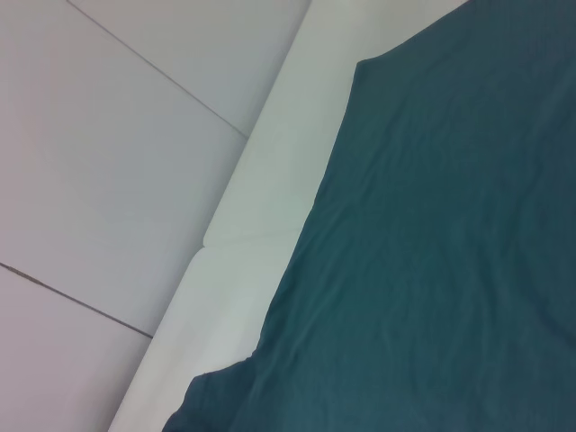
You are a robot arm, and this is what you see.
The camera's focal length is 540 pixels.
The estimated depth of the shirt seen at column 432, row 252 from the camera is 46.3 centimetres.
The estimated depth of the spot at pixel column 169, row 231 from the camera is 89.0 centimetres.
The estimated depth of the spot at pixel column 224, row 311 from the camera is 70.1 centimetres.
The estimated depth of the spot at pixel column 385, row 98 from the camera is 66.5 centimetres.
The estimated depth of the spot at pixel column 552, row 82 from the camera is 46.2 centimetres.
The estimated depth of the spot at pixel column 45, row 160 from the camera is 78.7 centimetres.
From where the picture was taken, the spot at pixel column 314, row 42 is about 96.6 centimetres away.
The spot at pixel column 147, row 254 lies at roughly 86.6 centimetres from the camera.
